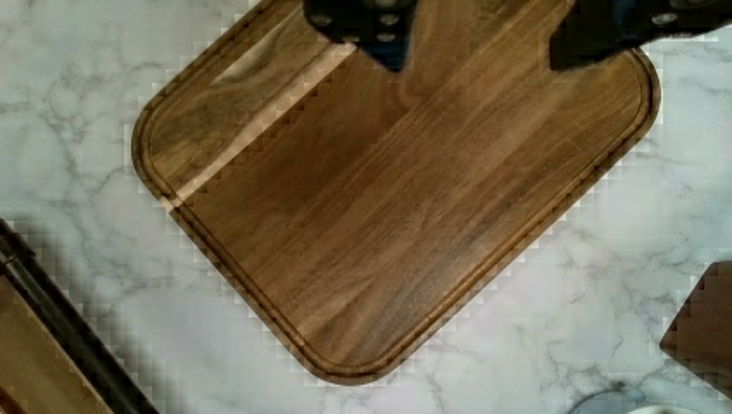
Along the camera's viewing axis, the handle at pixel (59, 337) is 37cm out.
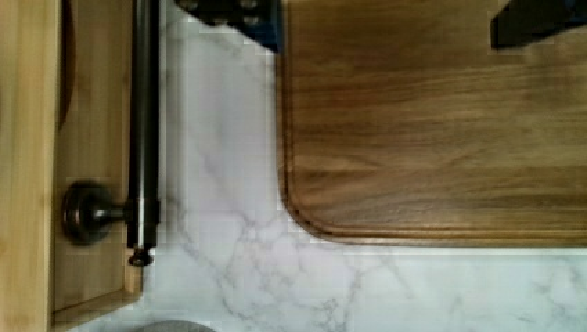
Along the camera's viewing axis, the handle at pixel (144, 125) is 32cm out.
